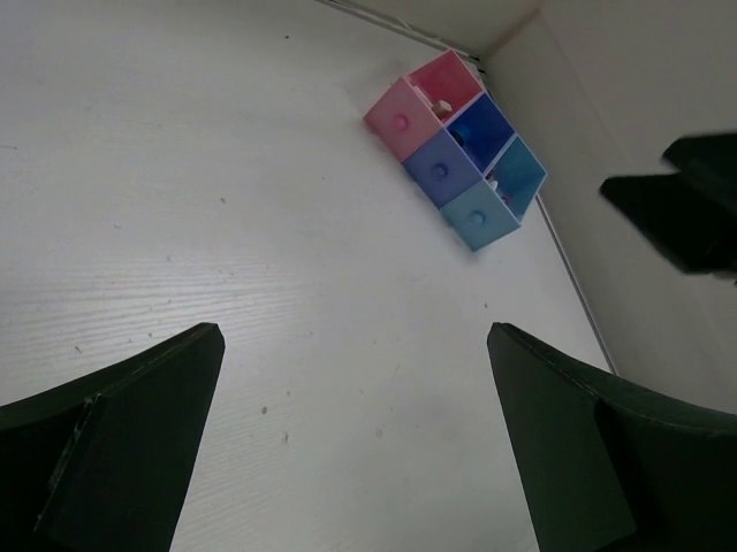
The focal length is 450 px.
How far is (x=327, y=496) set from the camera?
343 mm

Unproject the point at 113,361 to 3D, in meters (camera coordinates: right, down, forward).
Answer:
(-0.168, 0.052, 0.291)

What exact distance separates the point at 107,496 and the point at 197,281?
0.275 m

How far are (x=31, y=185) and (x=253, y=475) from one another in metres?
0.249

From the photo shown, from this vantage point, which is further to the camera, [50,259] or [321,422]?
[321,422]

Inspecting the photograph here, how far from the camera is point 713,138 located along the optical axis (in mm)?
203

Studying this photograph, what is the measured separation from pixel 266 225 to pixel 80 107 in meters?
0.166

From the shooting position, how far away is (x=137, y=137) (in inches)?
14.17

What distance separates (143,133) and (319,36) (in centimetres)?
29.9

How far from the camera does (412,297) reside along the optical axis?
48.5 cm

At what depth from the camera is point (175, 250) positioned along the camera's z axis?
1.131 ft

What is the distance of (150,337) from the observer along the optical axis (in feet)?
1.015

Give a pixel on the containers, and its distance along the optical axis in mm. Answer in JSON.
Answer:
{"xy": [443, 170], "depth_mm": 540}

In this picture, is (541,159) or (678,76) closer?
(678,76)

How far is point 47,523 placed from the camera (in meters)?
0.072

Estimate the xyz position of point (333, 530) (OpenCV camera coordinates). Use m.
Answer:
(-0.029, 0.187, 0.336)

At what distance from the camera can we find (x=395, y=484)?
0.383 m

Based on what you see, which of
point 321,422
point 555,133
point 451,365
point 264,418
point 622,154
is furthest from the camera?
point 555,133
